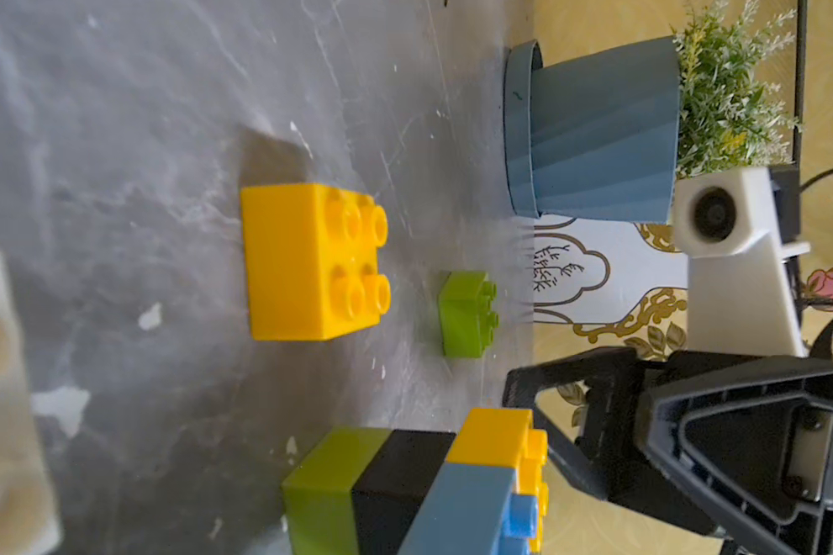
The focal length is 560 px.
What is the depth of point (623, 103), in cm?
41.0
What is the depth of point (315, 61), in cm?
15.4
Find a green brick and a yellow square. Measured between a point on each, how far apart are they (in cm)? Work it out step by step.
Green brick: at (318, 485), depth ≈ 14.0 cm
Yellow square: at (313, 229), depth ≈ 11.9 cm
Difference in the image plane ≈ 5.5 cm
Depth difference = 14.0 − 11.9 = 2.1 cm
Distance = √(difference in the image plane² + depth difference²) = √(5.5² + 2.1²) = 5.9 cm
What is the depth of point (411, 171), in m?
0.23
